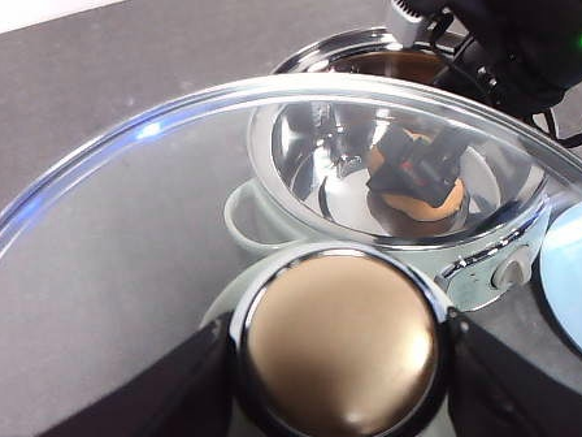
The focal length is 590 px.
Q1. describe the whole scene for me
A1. A clear lid with a shiny gold-topped knob is in the foreground, with a pale pot with a shiny metal interior behind it on a grey surface. A black robot arm is at the upper right, and a black gripper is at an orange-brown item inside the pot. Part of a light blue round item shows at the right edge.

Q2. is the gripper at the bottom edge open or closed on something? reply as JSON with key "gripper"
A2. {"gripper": "closed"}

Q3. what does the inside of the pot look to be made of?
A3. It looks like shiny metal, probably stainless steel.

Q4. The lid near (x=72, y=273) is how far from the camera? Roughly is fine.
A4. 56 cm

Q5. So which is further, the point at (x=48, y=373) or the open steamer near (x=499, y=267)?
A5. the point at (x=48, y=373)

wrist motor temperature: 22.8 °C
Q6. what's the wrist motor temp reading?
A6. 22.8 °C

